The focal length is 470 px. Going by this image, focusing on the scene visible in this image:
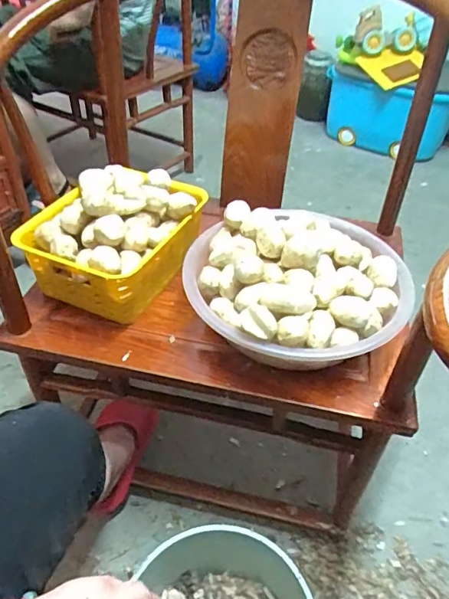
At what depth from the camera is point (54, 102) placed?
4.610 ft

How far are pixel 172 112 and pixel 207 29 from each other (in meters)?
0.83

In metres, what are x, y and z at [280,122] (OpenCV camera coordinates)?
(0.100, -0.315, 0.846)

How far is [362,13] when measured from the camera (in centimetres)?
175.3

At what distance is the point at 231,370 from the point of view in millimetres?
642

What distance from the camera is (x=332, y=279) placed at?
2.030ft

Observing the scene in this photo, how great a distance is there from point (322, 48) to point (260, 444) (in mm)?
1694

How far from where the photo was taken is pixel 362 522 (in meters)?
0.88

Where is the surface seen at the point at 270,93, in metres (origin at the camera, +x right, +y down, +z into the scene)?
(0.079, -0.350, 0.806)

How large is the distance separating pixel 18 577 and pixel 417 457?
83.4 cm

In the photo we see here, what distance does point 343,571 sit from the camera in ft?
2.65

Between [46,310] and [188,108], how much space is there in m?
1.10

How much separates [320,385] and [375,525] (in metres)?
0.42

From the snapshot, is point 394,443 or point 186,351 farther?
point 394,443

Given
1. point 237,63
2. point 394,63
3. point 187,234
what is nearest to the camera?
point 187,234

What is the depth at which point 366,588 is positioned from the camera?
2.597ft

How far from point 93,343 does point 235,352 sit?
0.20 metres

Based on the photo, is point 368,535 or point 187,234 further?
point 368,535

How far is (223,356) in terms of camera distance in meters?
0.66

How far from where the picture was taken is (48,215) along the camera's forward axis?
0.70m

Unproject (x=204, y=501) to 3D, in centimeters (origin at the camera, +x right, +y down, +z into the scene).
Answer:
(-3.6, 36.9, 86.7)

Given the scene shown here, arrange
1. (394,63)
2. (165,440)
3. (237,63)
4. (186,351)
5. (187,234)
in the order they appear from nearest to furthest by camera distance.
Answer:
(186,351)
(187,234)
(237,63)
(165,440)
(394,63)

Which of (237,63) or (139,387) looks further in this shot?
(237,63)
